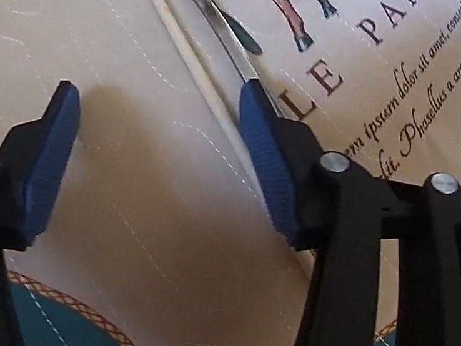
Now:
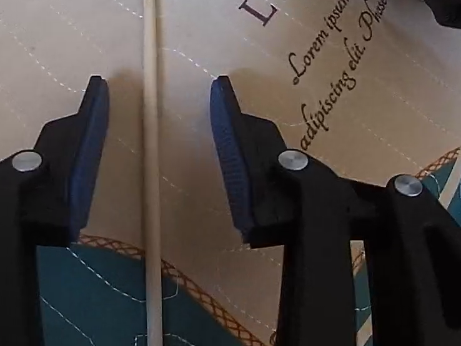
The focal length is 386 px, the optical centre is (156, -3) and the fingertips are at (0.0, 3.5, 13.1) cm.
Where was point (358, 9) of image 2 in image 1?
[403, 120]
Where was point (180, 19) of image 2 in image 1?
[213, 96]
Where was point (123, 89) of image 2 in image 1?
[134, 152]
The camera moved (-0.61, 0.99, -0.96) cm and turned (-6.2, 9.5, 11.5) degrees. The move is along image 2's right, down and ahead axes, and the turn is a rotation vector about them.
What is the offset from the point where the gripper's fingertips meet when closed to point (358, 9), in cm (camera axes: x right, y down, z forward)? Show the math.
In image 1: (403, 120)
Lens distortion: too large to triangulate
Depth by eye ≈ 14.5 cm
Right of the camera ≈ 8.4 cm
Down from the camera ≈ 0.5 cm
Offset = (right, down, depth) - fingertips = (8.4, 0.5, 14.5) - (0.0, 3.5, 13.1) = (8.4, -3.0, 1.4) cm
Is that point where the fingertips would close? no
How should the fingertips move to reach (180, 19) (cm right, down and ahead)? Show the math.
In image 1: (213, 96)
Lens distortion: too large to triangulate
Depth by eye ≈ 14.3 cm
Right of the camera = (x - centre x) * depth / focal length = (180 - 156) * 14.3 / 386 = 0.9 cm
Down from the camera = (y - centre y) * depth / focal length = (19 - (-3)) * 14.3 / 386 = 0.8 cm
Offset = (right, down, depth) - fingertips = (0.9, 0.8, 14.3) - (0.0, 3.5, 13.1) = (0.9, -2.7, 1.2) cm
Is that point where the fingertips would close? no
